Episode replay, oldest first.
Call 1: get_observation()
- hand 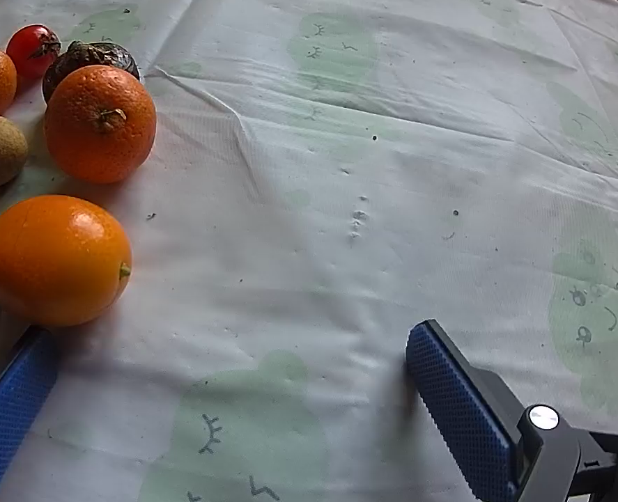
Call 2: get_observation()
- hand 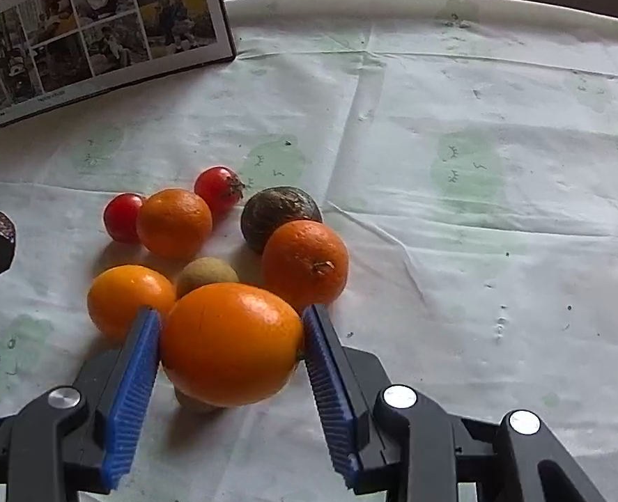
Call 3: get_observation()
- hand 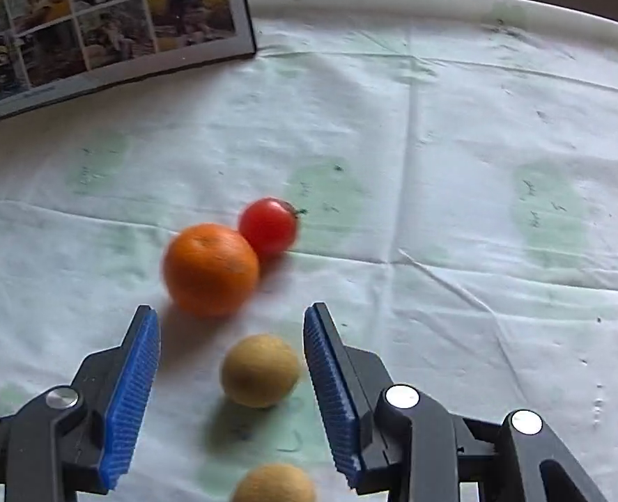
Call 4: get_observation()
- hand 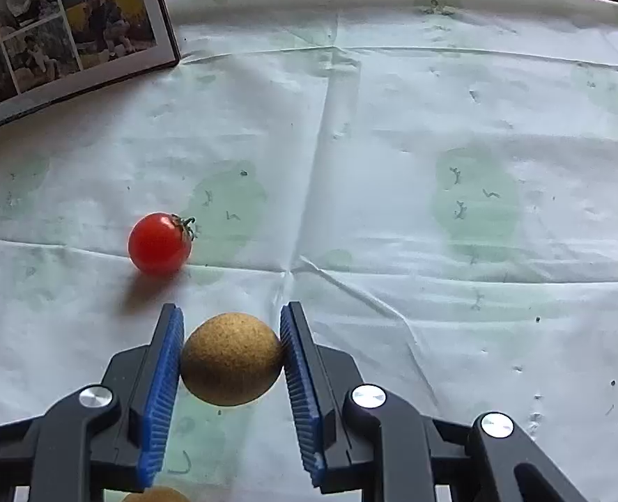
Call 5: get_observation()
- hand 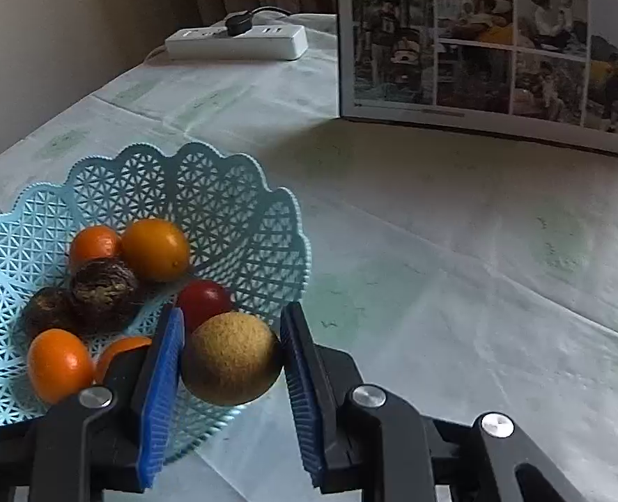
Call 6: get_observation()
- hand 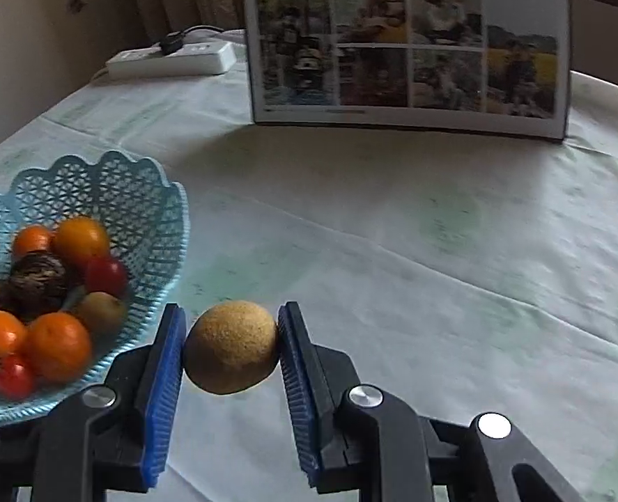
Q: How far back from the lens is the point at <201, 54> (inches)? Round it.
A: 19in.
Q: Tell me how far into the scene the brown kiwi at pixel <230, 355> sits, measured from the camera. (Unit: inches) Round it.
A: 4in.
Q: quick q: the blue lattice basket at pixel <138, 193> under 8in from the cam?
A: No.
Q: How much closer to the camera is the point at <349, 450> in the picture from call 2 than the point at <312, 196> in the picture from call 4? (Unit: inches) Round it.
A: 5in.
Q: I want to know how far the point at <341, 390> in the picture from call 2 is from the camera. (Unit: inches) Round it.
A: 3in.
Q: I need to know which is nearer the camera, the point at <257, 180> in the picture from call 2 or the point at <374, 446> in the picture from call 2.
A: The point at <374, 446> in the picture from call 2.
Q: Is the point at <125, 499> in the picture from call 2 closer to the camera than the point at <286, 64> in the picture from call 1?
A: Yes.
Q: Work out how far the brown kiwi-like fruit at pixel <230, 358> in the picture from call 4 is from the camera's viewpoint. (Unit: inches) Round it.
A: 4in.
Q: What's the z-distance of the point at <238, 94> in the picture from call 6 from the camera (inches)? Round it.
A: 17in.
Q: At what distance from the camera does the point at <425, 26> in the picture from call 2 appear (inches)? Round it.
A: 14in.
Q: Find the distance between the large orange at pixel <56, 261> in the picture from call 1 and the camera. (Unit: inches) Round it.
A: 3in.
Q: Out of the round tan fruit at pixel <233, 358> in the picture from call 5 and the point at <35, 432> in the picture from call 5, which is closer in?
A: The point at <35, 432> in the picture from call 5.
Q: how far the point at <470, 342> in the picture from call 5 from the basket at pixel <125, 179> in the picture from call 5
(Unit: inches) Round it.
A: 9in.
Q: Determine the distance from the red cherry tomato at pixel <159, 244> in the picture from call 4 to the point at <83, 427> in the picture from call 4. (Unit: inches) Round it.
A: 4in.
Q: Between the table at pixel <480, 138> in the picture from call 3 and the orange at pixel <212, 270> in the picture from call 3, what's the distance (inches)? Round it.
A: 7in.
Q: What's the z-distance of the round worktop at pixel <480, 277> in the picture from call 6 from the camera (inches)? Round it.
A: 10in.
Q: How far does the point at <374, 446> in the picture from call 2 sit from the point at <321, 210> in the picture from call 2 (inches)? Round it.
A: 7in.
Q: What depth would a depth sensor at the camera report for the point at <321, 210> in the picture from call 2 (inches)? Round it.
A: 9in.
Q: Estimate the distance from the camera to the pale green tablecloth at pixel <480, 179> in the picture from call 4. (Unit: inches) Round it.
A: 8in.
